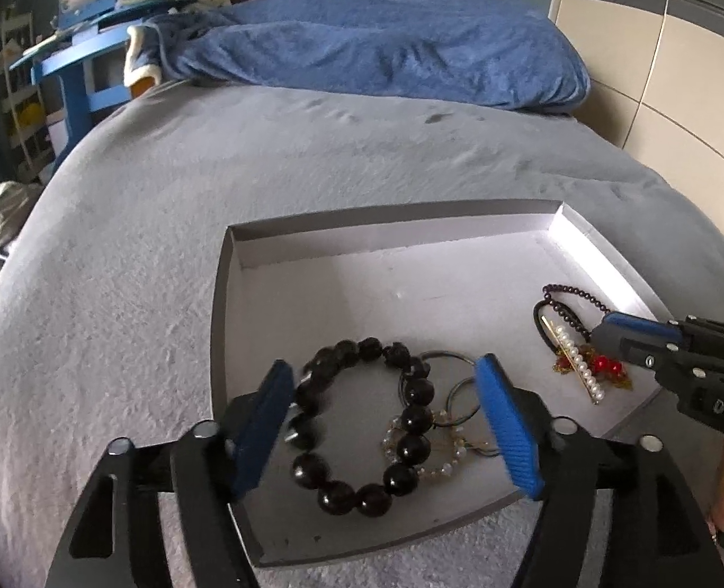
Prompt: Is it more than 2 metres from the camera to the spot at pixel (611, 132)? Answer yes or no.
Response: No.

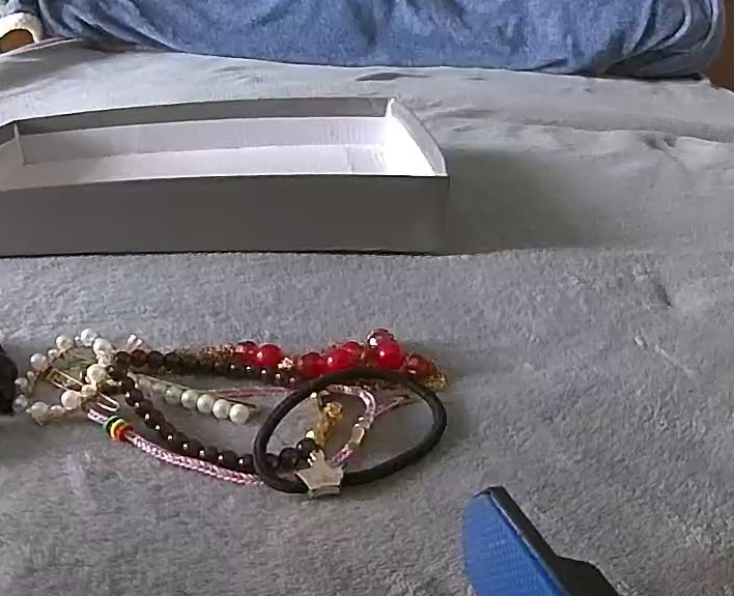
Prompt: Is it more than 0.1 metres from the camera to the spot at pixel (563, 352)? Answer yes or no.
Response: Yes.

